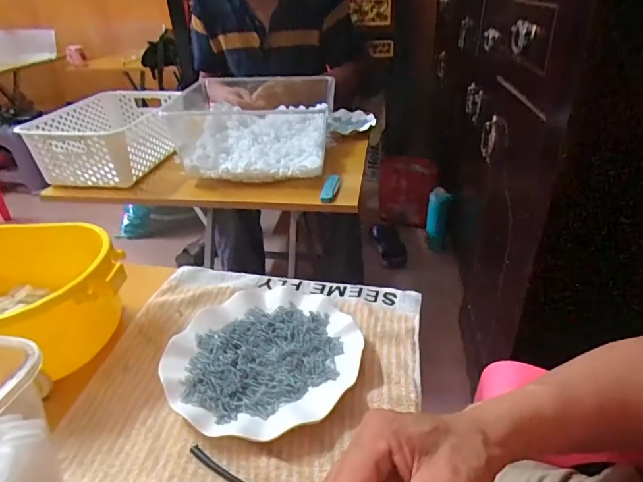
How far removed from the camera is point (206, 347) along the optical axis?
43.8 centimetres

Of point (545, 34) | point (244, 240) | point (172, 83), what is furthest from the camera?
point (172, 83)

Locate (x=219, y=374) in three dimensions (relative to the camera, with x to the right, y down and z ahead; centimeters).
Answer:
(-9.5, 12.5, 40.6)

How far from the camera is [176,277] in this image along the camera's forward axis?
0.56 m

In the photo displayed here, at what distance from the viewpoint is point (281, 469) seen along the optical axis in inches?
13.27

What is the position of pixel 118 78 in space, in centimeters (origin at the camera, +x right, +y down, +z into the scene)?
(-98.8, -79.3, 212.9)

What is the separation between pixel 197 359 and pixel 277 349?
0.253 ft

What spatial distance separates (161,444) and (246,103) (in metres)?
0.95

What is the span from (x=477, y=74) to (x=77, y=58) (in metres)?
1.89

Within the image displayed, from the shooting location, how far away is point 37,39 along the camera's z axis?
91.44 inches

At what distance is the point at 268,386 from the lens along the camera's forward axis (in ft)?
1.32

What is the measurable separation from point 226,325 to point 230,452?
0.459ft

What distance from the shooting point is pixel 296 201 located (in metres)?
0.77

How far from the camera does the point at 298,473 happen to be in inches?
13.36

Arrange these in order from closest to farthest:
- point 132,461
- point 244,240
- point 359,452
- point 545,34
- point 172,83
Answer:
point 359,452 < point 132,461 < point 545,34 < point 244,240 < point 172,83

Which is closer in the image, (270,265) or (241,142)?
(241,142)

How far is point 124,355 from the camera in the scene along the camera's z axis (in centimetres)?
46.0

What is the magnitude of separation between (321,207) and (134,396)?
44.1 cm

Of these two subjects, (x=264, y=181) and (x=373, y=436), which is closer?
(x=373, y=436)

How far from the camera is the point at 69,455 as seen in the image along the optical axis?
36.3 centimetres

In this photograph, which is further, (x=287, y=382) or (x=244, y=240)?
(x=244, y=240)

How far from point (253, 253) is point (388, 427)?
1.00 metres

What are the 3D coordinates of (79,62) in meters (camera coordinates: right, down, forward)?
(-1.147, -0.845, 2.073)
